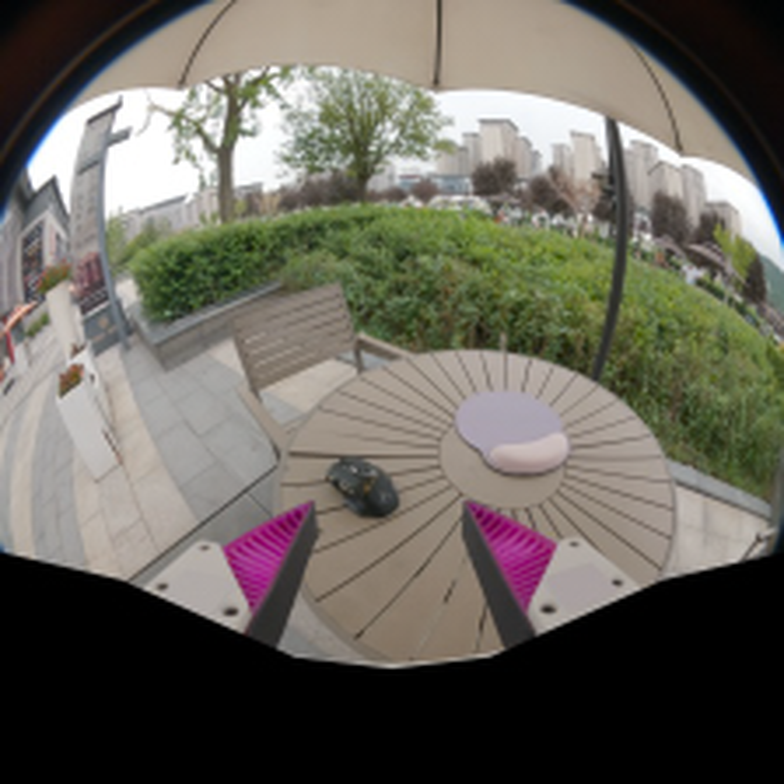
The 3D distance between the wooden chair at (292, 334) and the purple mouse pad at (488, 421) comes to 32 inches.
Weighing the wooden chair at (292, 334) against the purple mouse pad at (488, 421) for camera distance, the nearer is the purple mouse pad.
